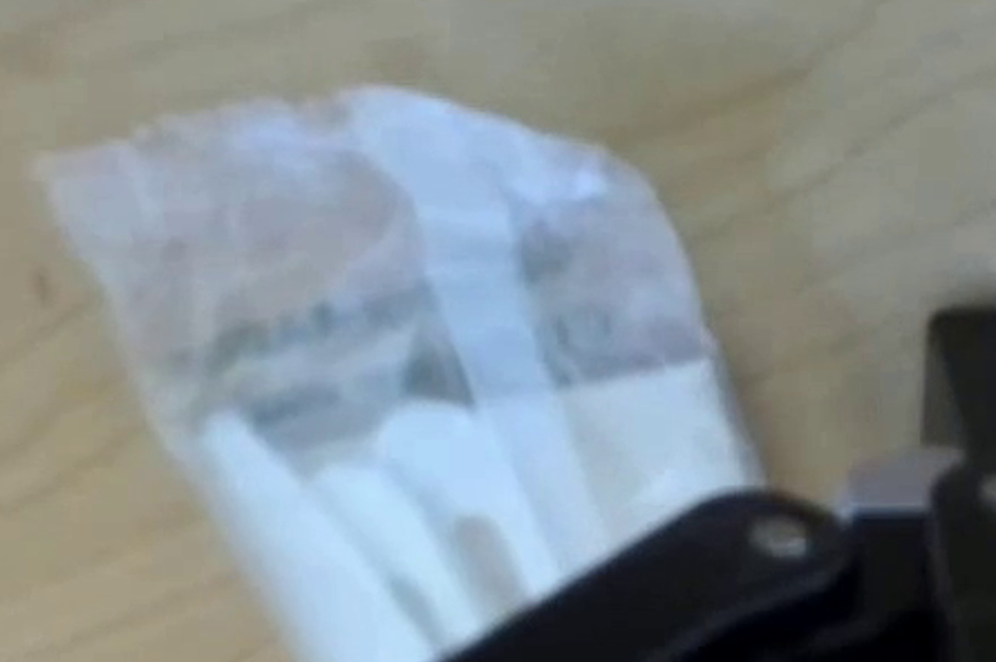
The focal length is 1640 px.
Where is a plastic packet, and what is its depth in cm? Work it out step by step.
Position in the image: (388, 265)
Edges: (172, 452), (643, 181)
Size in the image = √((643 - 172)² + (452 - 181)²) = 543 px
True size ≈ 5.7 cm
Distance = focal length × true size / size in the image = 1640 × 5.7 / 543 = 17.2 cm
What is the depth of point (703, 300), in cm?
16.9
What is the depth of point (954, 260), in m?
0.169
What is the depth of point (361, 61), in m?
0.154
